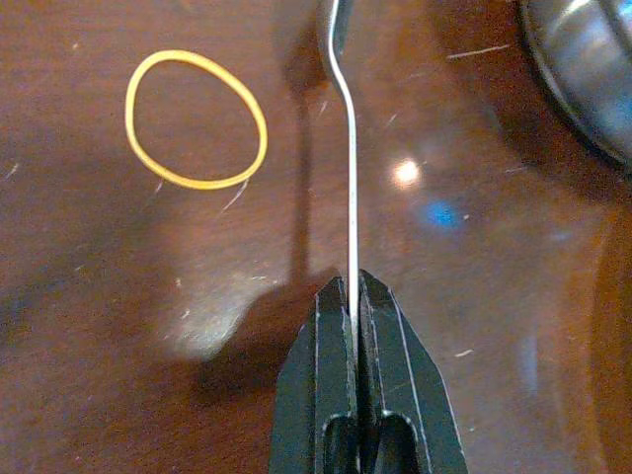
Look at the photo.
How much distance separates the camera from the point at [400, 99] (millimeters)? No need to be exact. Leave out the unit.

132

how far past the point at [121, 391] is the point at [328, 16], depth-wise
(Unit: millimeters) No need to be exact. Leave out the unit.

26

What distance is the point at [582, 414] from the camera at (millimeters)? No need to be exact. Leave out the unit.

126

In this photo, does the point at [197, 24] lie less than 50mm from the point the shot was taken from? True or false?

false

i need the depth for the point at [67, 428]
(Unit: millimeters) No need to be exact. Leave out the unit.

91

